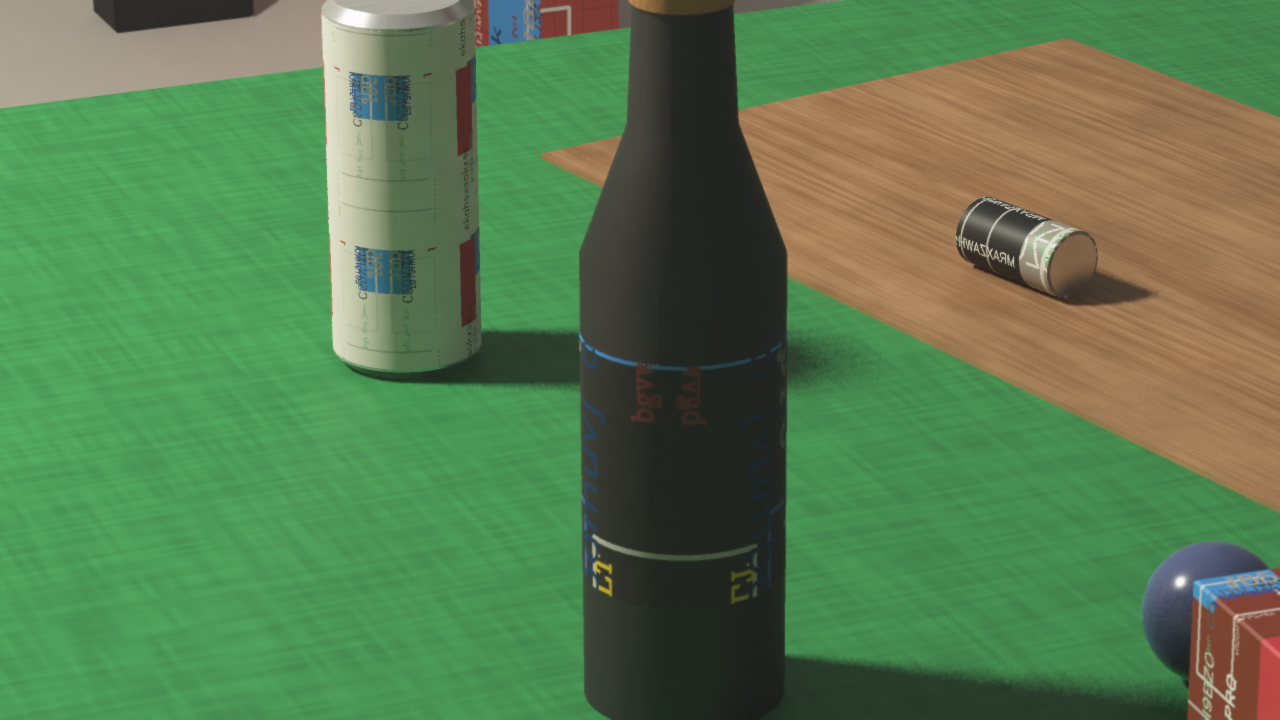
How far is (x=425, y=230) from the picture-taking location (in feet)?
4.917

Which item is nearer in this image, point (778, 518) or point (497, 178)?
point (778, 518)

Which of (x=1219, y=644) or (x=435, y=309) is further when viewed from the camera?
(x=435, y=309)

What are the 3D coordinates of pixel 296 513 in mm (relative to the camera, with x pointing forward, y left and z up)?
(1410, 113, -50)

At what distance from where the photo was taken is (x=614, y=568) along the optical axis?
124.7 cm

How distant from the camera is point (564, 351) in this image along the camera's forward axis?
1.546 metres

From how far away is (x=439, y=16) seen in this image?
1.477 m

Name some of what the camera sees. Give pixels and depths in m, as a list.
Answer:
- battery (1027, 247): 1.583 m

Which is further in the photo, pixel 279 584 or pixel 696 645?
pixel 279 584

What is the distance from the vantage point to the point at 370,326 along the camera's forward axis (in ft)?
4.963

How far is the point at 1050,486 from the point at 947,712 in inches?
6.92

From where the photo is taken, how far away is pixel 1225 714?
3.778 feet

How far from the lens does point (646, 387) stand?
1.220 metres

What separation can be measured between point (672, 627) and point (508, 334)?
1.092 feet

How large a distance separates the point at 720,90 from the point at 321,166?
555 mm

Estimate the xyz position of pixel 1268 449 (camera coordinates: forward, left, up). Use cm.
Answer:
(145.1, -21.2, -3.0)

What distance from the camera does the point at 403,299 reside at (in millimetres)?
1506

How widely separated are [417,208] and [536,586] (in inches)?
7.56
